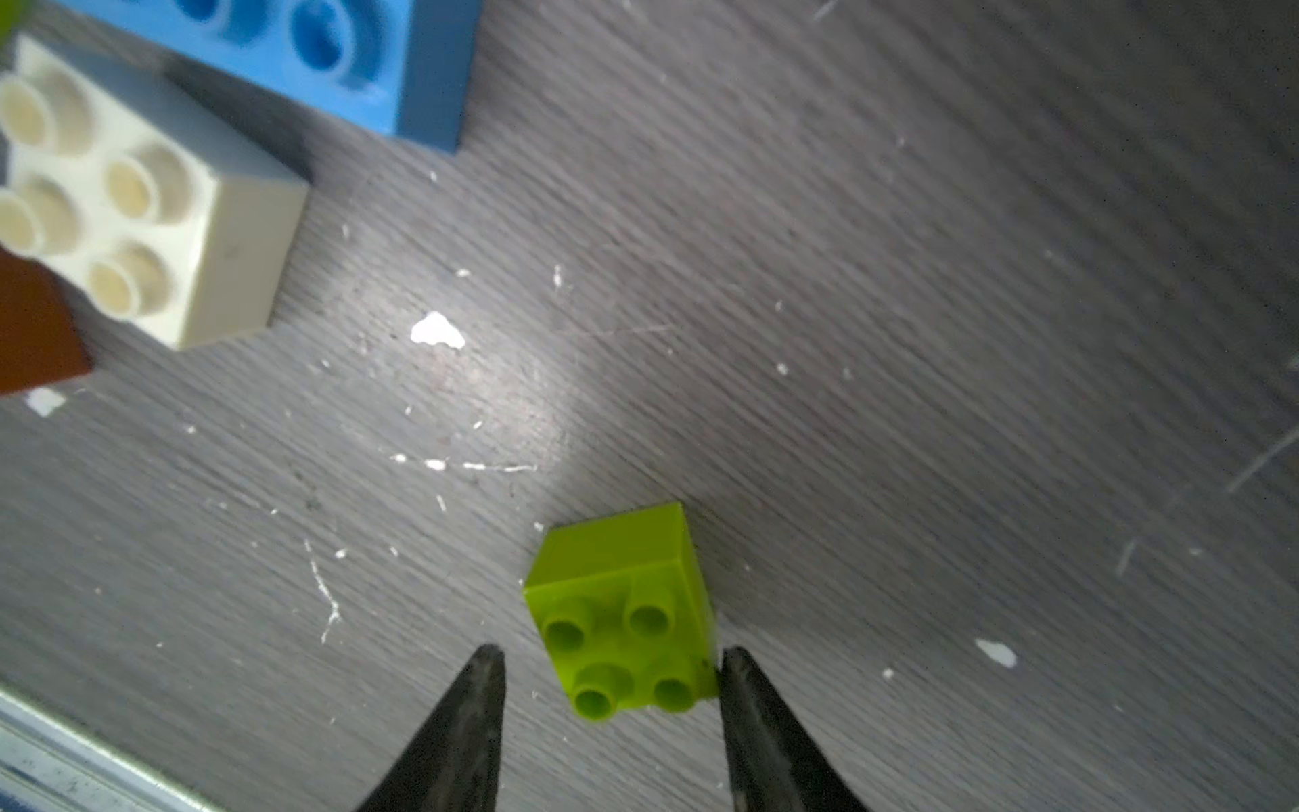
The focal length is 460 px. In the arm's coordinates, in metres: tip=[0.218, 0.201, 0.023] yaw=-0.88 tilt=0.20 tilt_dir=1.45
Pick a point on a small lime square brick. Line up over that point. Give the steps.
Small lime square brick: at (626, 613)
Spot straight below the gripper: (658, 671)
Gap right in the image: about -0.005 m
Gap up in the image: about 0.021 m
Image right, in the arm's axes = (cos(yaw), sin(yaw)) = (cos(-0.88), sin(-0.88)) = (0.637, -0.771)
Image up, in the arm's axes = (-sin(yaw), cos(yaw)) = (0.771, 0.637)
Move = gap right * image right + gap up * image up = -0.005 * (0.637, -0.771) + 0.021 * (0.771, 0.637) = (0.013, 0.017) m
Goal = tip + move = (0.218, 0.201) + (0.013, 0.017) = (0.231, 0.218) m
Distance to move = sqrt(0.013^2 + 0.017^2) = 0.021 m
Lined up already (within 0.02 m)? 0.021 >= 0.02, so no
